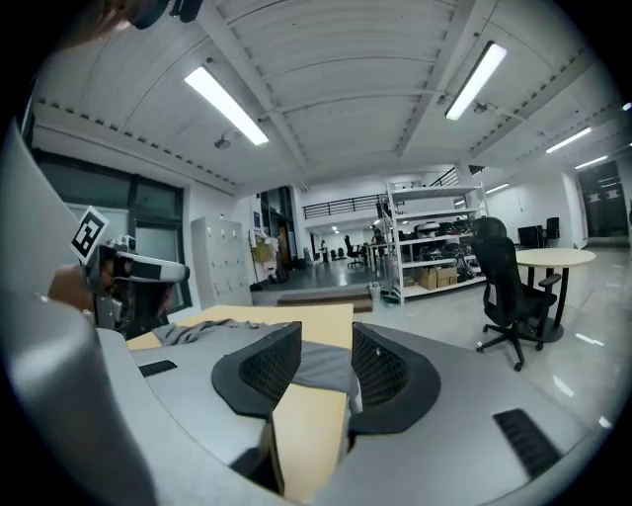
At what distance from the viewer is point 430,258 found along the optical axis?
2171 mm

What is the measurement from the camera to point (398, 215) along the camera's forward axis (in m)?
2.16

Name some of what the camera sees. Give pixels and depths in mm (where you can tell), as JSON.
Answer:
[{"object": "table", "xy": [307, 431]}, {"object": "garment", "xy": [318, 361], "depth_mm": 359}]

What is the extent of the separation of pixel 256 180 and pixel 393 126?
2.98m

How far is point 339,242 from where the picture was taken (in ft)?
16.37

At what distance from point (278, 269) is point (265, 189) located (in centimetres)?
221.1

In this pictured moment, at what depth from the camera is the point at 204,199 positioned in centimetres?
235.0

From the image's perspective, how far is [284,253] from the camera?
476.1 cm

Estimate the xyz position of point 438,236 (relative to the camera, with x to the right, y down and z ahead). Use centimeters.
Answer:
(184.6, -26.4, 204.0)

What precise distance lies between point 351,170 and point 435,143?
6.088 feet

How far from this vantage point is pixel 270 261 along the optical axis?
411.6cm

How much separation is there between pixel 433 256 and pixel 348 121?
2481mm

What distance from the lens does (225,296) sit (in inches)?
84.91

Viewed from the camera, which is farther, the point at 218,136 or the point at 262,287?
the point at 262,287

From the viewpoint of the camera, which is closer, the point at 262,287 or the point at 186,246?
the point at 186,246

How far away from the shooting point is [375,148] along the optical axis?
2475 mm

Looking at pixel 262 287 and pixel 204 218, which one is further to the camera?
pixel 262 287

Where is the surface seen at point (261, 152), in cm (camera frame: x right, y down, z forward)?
(-109.2, -175.6, 220.8)
